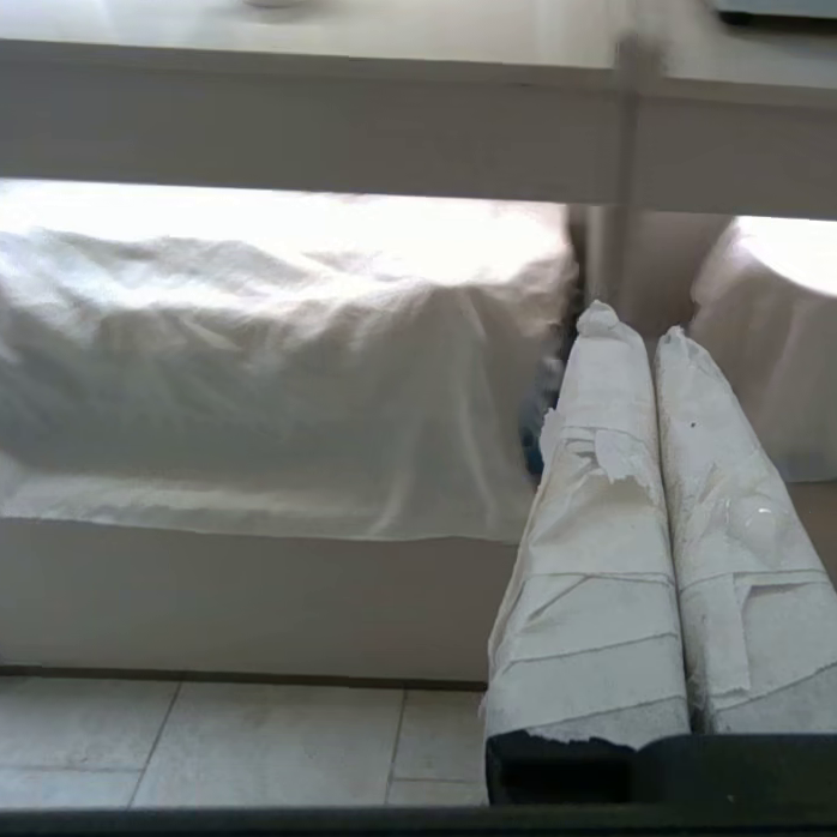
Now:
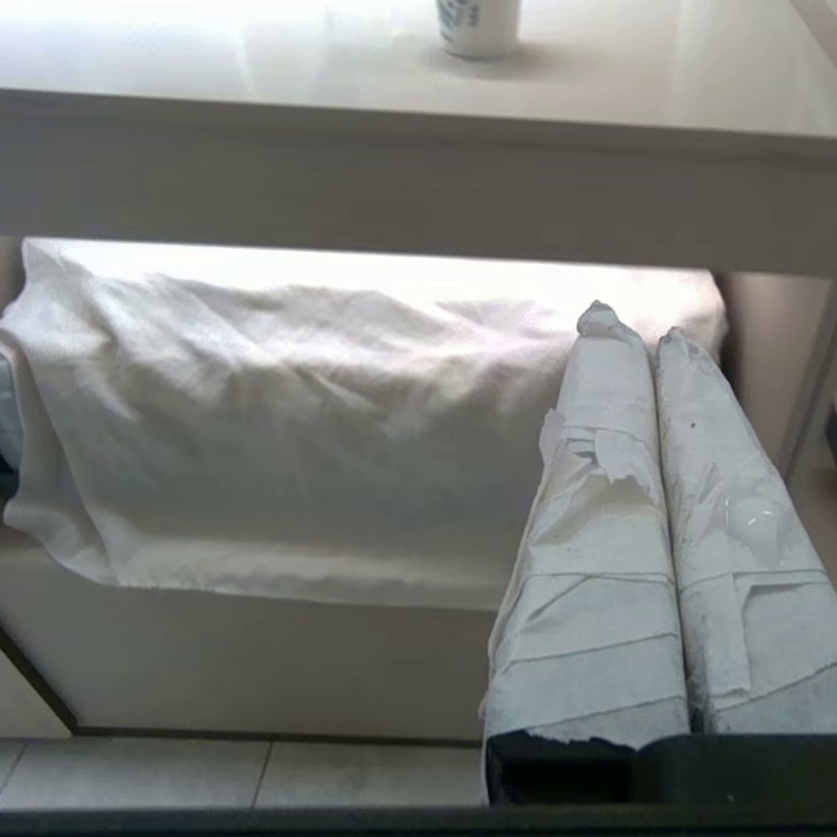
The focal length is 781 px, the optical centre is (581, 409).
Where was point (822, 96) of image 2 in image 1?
[576, 34]
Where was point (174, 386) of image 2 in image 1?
[51, 329]
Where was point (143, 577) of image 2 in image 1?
[26, 509]
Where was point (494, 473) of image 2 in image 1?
[351, 409]
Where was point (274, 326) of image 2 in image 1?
[147, 274]
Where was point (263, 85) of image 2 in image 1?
[53, 26]
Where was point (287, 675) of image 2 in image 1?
[180, 610]
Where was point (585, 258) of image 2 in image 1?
[368, 187]
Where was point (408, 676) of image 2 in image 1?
[293, 611]
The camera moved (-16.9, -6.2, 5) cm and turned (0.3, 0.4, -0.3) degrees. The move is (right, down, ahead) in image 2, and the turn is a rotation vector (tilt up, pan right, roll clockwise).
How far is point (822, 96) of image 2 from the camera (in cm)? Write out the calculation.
Same point in image 1: (576, 34)
Lens distortion: small
With the camera's turn undone = (576, 34) rotated by (-0.3, -0.4, 0.3) degrees = (573, 39)
Parallax in x = 573 - 822 = -249 px
Pixels from centre = 573 - 581 = -8 px
Depth = (focal length · move right - pixels from centre · move ahead) / parallax = (781 · (-16.9) - (-8) · 5) / (-249) = (-13198.9 - (-40)) / (-249) = -13158.9 / (-249) = 52.8 cm
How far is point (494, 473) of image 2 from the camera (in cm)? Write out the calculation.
Same point in image 1: (351, 409)
Lens distortion: small
With the camera's turn undone = (351, 409) rotated by (-0.3, -0.4, 0.3) degrees = (345, 412)
Parallax in x = 345 - 494 = -149 px
Pixels from centre = 345 - 581 = -236 px
Depth = (focal length · move right - pixels from centre · move ahead) / parallax = (781 · (-16.9) - (-236) · 5) / (-149) = (-13198.9 - (-1180)) / (-149) = -12018.9 / (-149) = 80.7 cm
